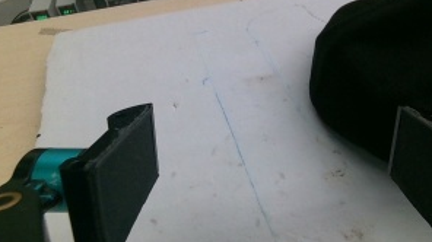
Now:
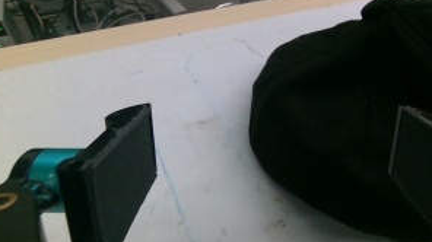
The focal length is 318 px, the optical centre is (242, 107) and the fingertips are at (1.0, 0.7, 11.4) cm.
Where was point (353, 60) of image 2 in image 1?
[426, 7]
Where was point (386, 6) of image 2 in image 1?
out of view
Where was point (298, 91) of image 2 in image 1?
[364, 40]
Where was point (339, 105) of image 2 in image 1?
[408, 54]
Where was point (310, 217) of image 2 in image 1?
[370, 169]
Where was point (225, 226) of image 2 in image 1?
[283, 171]
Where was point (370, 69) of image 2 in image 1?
out of view
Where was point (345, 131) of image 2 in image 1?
[413, 79]
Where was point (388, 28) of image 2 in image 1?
out of view
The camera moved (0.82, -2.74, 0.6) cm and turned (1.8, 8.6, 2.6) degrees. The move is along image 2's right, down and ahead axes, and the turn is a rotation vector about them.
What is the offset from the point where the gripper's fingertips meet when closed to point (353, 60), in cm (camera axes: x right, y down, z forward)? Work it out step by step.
Same point in image 1: (426, 7)
Lens distortion: small
Corrected for the turn = (426, 7) rotated by (-1.8, -8.6, -2.6) degrees = (362, 18)
Parallax in y = 18 − 60 = -42 px
Pixels from centre = 18 − 107 = -89 px
Depth = (focal length × move down − pixels from centre × move ahead) / parallax = (318 × (-2.74) − (-89) × 0.6) / (-42) = (-871.32 − (-53.4)) / (-42) = -817.92 / (-42) = 19.5 cm
Right of the camera = (x − centre x) × depth / focal length = (353 − 242) × 19.5 / 318 = 6.8 cm
Down from the camera = (y − centre y) × depth / focal length = (60 − 107) × 19.5 / 318 = -2.9 cm
From the fingertips = (right, down, depth) − fingertips = (6.8, -2.9, 19.5) − (1.0, 0.7, 11.4) = (5.8, -3.6, 8.1) cm
Between the fingers? no
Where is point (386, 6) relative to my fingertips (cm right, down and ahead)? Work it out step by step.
Same point in image 1: out of view, so can't triangulate
Depth by eye ≈ 18.7 cm
Right of the camera = (x − centre x) × depth / focal length = (386 − 242) × 18.7 / 318 = 8.5 cm
Down from the camera = (y − centre y) × depth / focal length = (6 − 107) × 18.7 / 318 = -5.9 cm
From the fingertips = (right, down, depth) − fingertips = (8.5, -5.9, 18.7) − (1.0, 0.7, 11.4) = (7.5, -6.6, 7.3) cm
Between the fingers? no
